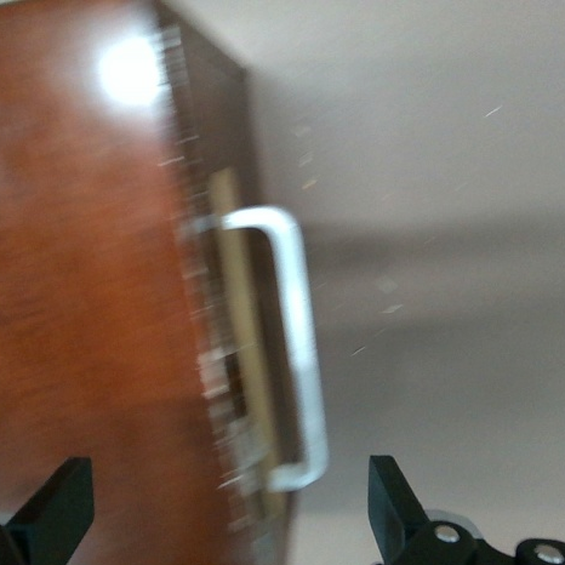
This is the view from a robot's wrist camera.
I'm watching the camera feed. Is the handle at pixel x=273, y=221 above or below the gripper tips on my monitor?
Above.
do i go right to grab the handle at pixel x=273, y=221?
Yes.
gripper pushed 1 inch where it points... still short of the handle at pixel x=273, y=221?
Yes.
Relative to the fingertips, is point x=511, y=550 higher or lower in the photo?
Lower.
